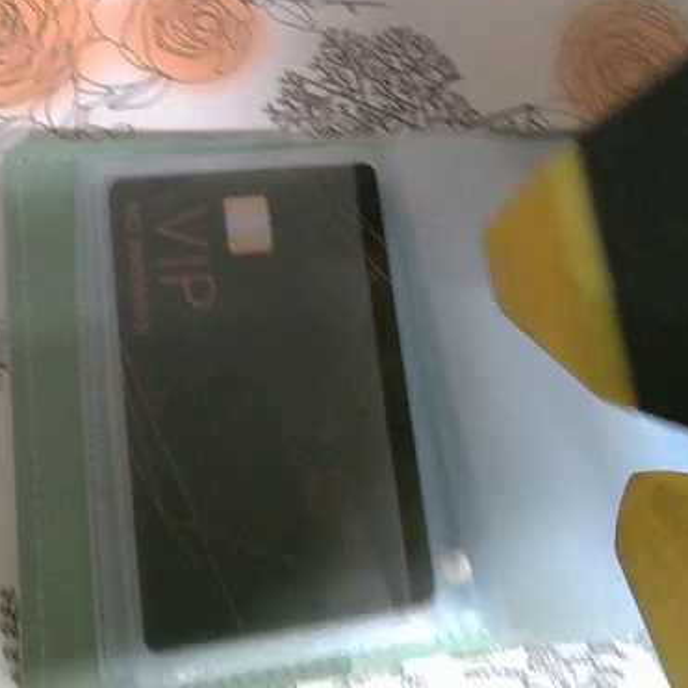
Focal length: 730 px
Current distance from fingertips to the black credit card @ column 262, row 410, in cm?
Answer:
roughly 4.1 centimetres
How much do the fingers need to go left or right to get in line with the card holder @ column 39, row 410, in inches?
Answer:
1.7 inches to the left
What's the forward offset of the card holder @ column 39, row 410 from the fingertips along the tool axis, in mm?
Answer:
roughly 41 millimetres
